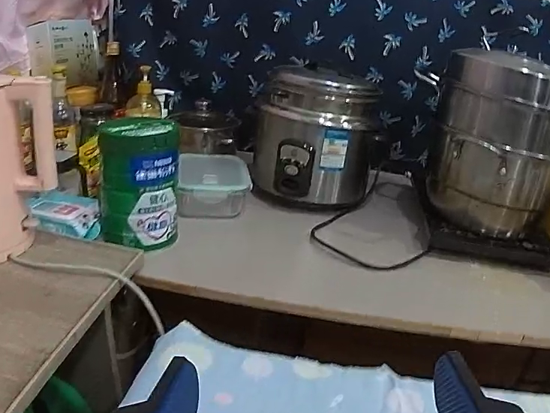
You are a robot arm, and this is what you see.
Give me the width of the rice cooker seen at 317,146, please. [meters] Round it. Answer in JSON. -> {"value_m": 0.23}
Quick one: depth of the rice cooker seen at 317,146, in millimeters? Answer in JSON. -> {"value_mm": 830}
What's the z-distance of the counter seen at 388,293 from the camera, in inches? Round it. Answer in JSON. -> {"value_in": 27}
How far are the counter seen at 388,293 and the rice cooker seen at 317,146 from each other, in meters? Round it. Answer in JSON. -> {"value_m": 0.31}
